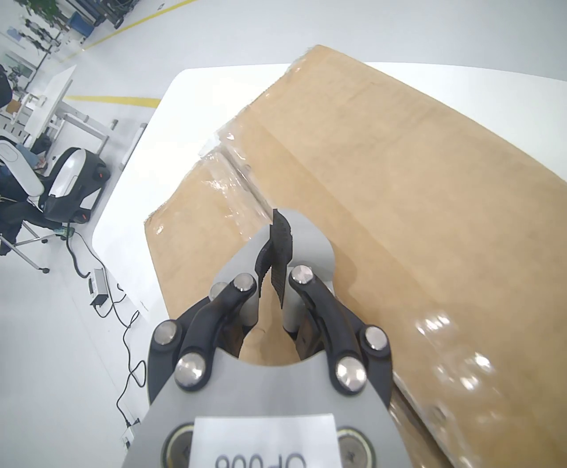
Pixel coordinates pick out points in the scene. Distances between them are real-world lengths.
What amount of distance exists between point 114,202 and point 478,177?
74.8 cm

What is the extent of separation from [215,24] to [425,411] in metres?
2.63

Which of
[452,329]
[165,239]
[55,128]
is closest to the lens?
[452,329]

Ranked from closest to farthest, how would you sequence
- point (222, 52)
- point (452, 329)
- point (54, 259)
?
point (452, 329)
point (222, 52)
point (54, 259)

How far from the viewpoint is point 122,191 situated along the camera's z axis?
59.5cm

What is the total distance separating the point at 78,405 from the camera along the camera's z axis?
1398mm

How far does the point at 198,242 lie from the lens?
168 mm

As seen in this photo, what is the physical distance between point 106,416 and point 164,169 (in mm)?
1704

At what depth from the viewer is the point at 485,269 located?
0.09m

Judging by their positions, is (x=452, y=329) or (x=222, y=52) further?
(x=222, y=52)

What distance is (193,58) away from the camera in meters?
1.80

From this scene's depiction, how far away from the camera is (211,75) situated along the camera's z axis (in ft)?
1.75

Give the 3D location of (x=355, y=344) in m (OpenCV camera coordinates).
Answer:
(0.025, 0.036, 0.064)

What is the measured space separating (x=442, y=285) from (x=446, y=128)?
85 millimetres

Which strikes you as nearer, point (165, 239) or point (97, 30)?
point (165, 239)

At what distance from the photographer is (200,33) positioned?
186.9 cm

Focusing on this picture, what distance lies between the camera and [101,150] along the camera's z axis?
219.5cm

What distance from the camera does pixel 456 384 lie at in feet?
0.26

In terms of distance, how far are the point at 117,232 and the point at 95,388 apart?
5.062 ft

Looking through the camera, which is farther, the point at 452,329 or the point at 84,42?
the point at 84,42

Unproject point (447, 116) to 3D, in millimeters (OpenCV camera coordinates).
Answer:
(98, -62, 110)

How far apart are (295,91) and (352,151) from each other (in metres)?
0.08

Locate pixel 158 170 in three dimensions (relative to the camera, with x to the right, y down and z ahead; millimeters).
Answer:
(-291, -146, 536)
